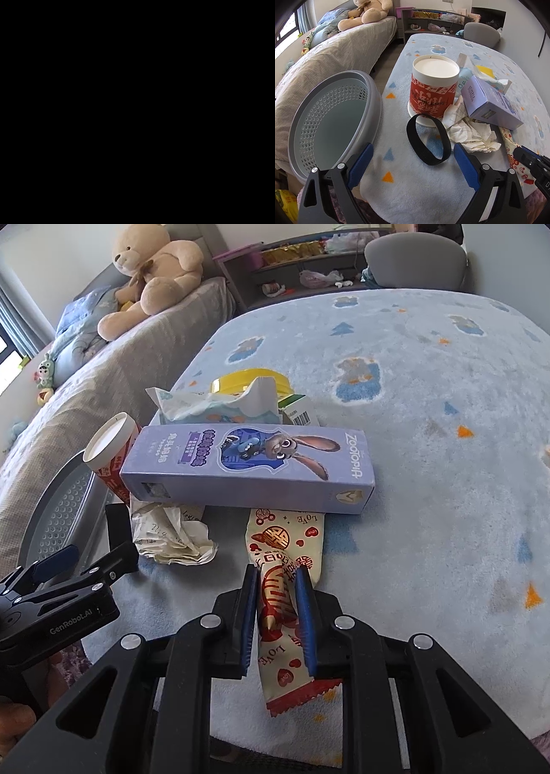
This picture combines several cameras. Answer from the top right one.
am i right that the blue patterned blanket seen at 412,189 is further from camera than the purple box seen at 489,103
yes
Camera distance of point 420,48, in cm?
29.8 cm
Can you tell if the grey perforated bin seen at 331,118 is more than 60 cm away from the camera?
no
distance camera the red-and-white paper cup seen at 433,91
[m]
0.105 m
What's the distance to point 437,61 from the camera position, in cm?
10.8 cm
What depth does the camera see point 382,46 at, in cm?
88.2 cm
